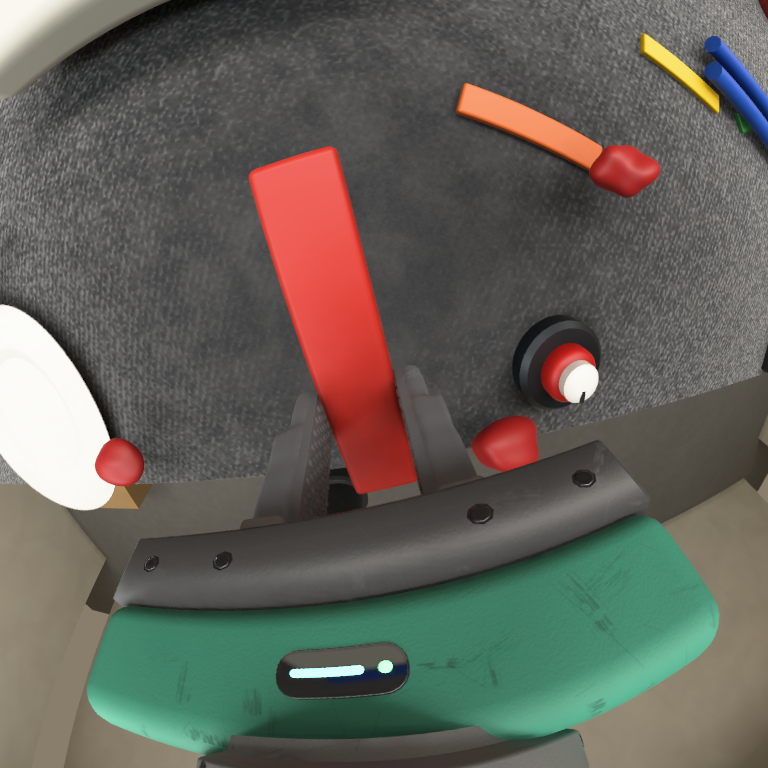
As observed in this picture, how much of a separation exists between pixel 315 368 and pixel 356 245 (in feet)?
0.161

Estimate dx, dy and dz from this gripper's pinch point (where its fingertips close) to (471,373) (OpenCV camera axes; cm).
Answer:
(9.9, -1.7, 20.1)

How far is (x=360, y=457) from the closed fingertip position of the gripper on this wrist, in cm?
2.7

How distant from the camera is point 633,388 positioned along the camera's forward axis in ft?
1.257

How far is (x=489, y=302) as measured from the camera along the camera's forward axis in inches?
12.59

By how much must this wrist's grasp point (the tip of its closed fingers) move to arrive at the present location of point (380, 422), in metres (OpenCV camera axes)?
(0.008, 0.010, -0.005)

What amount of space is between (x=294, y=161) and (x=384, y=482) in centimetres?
14.1

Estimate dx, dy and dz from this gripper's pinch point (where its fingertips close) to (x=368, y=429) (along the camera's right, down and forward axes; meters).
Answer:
(0.003, 0.013, -0.003)

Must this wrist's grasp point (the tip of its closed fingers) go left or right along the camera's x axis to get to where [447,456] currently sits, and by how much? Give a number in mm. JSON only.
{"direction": "right", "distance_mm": 26}

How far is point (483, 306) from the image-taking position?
1.054ft

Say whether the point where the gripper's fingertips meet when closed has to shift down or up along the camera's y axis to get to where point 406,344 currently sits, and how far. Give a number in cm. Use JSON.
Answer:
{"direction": "up", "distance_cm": 4.4}

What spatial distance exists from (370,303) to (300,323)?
2.7 cm

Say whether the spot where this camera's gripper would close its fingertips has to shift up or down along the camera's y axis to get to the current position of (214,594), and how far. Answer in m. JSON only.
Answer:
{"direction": "down", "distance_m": 0.033}

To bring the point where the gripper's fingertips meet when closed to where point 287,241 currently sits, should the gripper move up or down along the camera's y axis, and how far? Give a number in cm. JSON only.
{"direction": "up", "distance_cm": 5.5}

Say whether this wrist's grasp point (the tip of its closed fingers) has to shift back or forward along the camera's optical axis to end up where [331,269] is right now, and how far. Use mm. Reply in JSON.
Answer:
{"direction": "back", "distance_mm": 35}

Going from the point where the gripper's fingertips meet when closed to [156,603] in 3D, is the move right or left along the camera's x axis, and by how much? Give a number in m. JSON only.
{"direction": "left", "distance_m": 0.036}

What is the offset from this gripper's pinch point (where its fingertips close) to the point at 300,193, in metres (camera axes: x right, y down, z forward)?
(-0.018, -0.070, -0.049)

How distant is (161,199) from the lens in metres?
0.246

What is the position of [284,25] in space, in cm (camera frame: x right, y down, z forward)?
(-8.7, -31.3, 18.3)

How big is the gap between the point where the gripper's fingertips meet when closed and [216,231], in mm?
230
